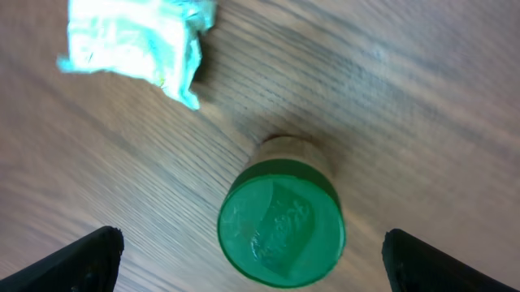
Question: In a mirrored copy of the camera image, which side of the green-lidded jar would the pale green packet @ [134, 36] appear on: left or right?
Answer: Right.

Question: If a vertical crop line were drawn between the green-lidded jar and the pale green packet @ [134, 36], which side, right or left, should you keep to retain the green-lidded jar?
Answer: Right.

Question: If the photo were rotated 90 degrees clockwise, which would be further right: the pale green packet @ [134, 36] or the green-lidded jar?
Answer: The pale green packet.

